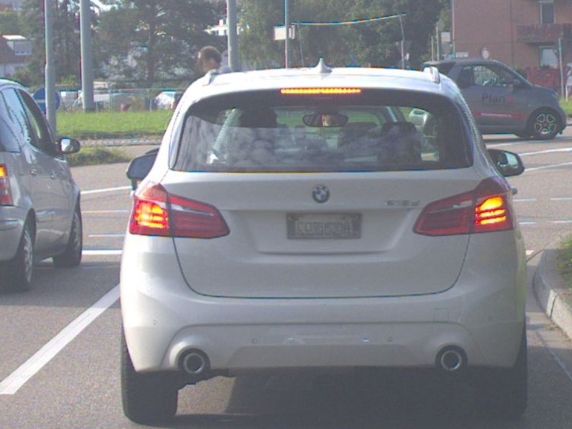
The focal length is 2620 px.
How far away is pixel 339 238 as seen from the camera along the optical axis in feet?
36.0

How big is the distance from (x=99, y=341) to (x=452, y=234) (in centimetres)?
500

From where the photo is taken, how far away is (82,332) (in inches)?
628

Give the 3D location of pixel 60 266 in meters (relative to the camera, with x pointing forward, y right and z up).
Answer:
(21.26, -1.82, -0.42)

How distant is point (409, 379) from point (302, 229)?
2.84 feet

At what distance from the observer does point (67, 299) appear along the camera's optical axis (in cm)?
1840

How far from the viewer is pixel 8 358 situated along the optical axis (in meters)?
14.8

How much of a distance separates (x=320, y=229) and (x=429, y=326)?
0.61 metres

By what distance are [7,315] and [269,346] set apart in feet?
21.7

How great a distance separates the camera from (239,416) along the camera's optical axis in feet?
37.4

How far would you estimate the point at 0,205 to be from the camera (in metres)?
18.5

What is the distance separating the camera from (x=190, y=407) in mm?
11454

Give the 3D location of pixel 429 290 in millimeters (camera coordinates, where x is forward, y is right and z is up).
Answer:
(10952, 597, -315)

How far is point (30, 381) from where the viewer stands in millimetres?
13385

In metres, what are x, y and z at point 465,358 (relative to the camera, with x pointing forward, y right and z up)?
(10.92, 0.75, -0.59)

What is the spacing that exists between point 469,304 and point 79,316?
23.3 feet

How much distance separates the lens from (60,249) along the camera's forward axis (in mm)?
19331
